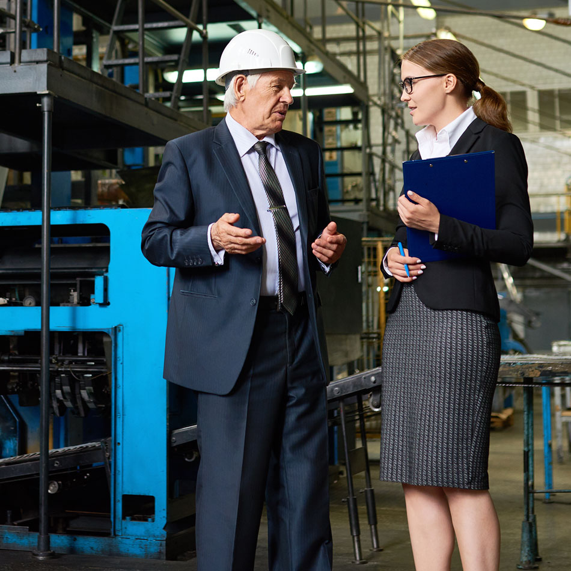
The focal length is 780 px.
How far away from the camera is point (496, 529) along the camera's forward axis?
2.19 metres

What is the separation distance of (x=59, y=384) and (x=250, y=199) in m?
2.00

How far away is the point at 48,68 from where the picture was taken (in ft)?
11.9

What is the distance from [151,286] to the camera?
3732 millimetres

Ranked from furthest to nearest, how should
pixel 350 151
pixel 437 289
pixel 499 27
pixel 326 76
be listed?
pixel 499 27, pixel 350 151, pixel 326 76, pixel 437 289

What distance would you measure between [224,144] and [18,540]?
2520 millimetres

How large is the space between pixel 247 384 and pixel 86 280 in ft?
6.18

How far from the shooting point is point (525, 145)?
694 inches

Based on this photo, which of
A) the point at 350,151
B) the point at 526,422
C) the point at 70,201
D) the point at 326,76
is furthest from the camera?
the point at 350,151

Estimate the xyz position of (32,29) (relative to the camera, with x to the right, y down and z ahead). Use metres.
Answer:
(-1.27, -1.29, 3.95)

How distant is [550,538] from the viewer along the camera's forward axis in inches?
165

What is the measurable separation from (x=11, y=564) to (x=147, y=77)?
4.85 meters

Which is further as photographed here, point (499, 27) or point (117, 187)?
point (499, 27)

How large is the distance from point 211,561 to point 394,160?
9409 mm

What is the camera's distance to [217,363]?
2244 mm

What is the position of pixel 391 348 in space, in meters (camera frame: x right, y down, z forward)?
(0.31, 0.18, 2.30)

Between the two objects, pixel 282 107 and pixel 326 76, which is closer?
pixel 282 107

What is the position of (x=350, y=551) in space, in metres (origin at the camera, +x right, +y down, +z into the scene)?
(0.32, 1.32, 3.89)

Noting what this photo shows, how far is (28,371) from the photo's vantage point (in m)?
3.85

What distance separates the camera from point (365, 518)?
15.6 ft

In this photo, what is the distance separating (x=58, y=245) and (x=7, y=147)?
1591 mm

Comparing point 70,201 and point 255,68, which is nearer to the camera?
point 255,68

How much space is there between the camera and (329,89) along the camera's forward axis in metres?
9.16
